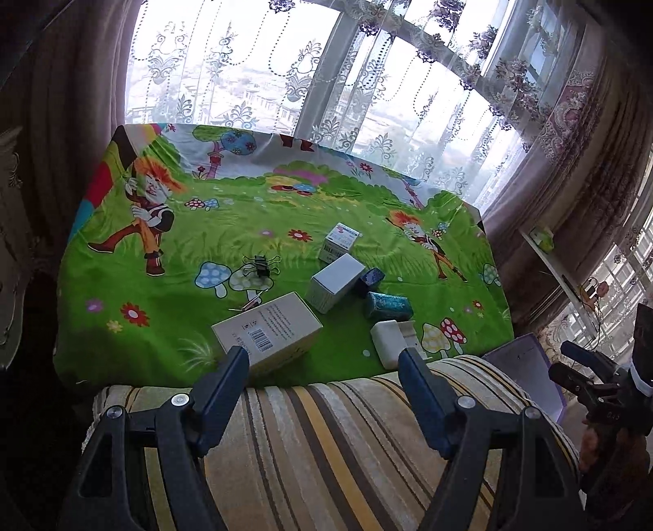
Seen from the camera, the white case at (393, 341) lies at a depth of 0.298 m.
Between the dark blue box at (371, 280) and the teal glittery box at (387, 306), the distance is 0.050 m.
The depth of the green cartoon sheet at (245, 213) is 0.421 m.
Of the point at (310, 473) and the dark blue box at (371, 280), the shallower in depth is the point at (310, 473).
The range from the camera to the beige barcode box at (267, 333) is 0.220 m.
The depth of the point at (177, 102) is 0.474 m.
